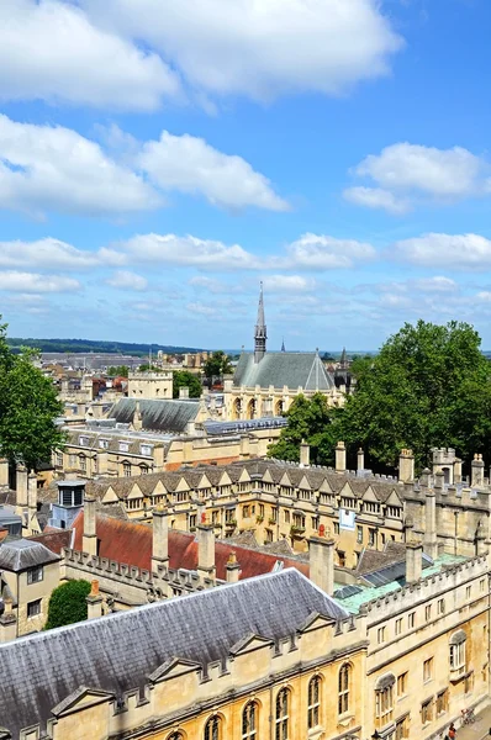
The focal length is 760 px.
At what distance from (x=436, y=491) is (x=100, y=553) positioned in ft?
54.4

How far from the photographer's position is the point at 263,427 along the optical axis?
74000mm

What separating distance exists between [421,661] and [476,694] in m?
6.02

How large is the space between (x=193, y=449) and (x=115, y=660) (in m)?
38.1

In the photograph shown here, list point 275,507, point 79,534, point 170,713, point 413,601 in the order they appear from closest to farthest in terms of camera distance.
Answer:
point 170,713 → point 413,601 → point 79,534 → point 275,507

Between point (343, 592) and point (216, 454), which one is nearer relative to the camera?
point (343, 592)

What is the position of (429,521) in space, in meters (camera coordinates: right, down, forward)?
(8.56, 7.02, 35.47)

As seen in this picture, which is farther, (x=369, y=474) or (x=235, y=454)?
(x=235, y=454)

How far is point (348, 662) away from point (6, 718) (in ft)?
39.0

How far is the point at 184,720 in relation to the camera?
21.0 meters

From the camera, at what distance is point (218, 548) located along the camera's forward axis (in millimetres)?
33719

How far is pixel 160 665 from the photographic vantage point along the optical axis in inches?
841

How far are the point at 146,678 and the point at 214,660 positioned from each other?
2655 mm

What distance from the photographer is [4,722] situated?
1861 cm

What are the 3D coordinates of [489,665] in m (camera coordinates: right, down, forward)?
(11.03, 13.38, 34.59)

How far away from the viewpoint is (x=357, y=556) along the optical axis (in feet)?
143

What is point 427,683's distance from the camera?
30.4 meters

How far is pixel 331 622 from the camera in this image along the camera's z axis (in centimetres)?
2508

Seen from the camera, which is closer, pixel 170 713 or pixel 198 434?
pixel 170 713

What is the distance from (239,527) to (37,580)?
19.9 m

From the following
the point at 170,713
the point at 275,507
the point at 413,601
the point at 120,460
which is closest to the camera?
the point at 170,713

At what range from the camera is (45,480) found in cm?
6041

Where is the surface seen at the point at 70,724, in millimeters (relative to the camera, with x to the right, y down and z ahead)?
(-4195, 8523, 18359)
